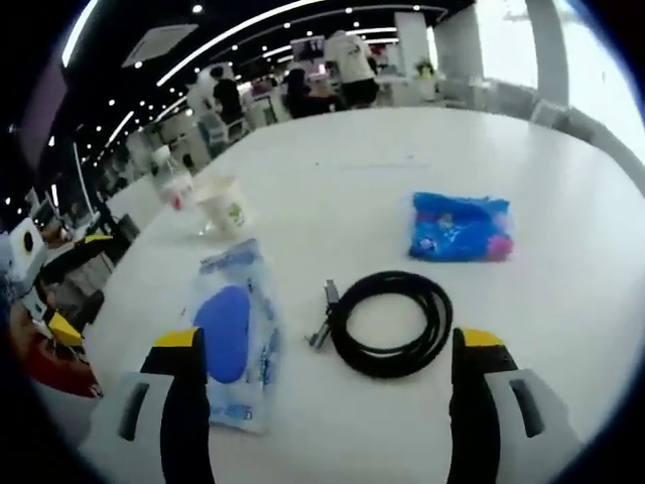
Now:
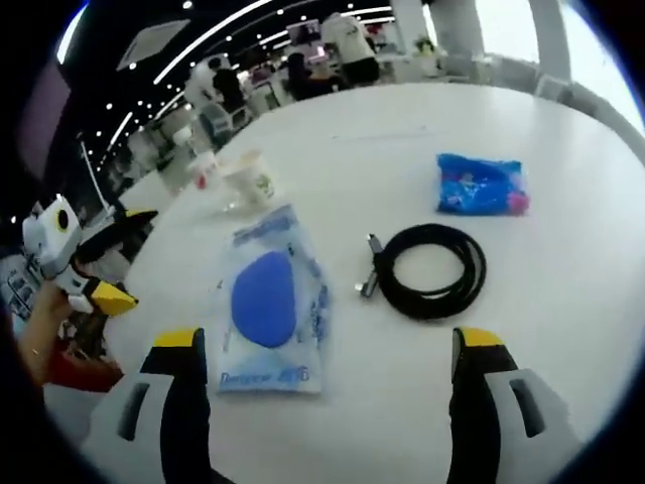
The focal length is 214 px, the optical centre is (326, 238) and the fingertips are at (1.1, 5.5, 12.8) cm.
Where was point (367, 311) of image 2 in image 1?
[317, 361]
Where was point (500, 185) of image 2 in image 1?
[482, 226]
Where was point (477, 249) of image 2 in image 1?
[444, 302]
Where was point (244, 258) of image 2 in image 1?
[207, 288]
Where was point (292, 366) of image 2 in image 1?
[239, 404]
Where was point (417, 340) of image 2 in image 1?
[366, 396]
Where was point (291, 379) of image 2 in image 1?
[237, 416]
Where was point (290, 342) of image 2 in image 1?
[240, 380]
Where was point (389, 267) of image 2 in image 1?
[343, 319]
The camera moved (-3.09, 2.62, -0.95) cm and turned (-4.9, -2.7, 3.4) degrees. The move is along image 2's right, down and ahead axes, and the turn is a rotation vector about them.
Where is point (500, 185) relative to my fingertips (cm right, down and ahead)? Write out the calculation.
In image 1: (482, 226)
Lens distortion: too large to triangulate
Estimated depth: about 19.4 cm
Right of the camera: about 21.5 cm
Down from the camera: about -6.6 cm
From the fingertips = (right, down, depth) - fingertips = (21.5, -6.6, 19.4) - (1.1, 5.5, 12.8) = (20.4, -12.1, 6.6) cm
Would closing now pinch that exact spot? no
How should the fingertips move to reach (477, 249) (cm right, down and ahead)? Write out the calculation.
In image 1: (444, 302)
Lens distortion: too large to triangulate
Estimated depth: about 16.6 cm
Right of the camera: about 14.3 cm
Down from the camera: about 1.1 cm
From the fingertips = (right, down, depth) - fingertips = (14.3, 1.1, 16.6) - (1.1, 5.5, 12.8) = (13.2, -4.4, 3.8) cm
Would closing now pinch that exact spot? no
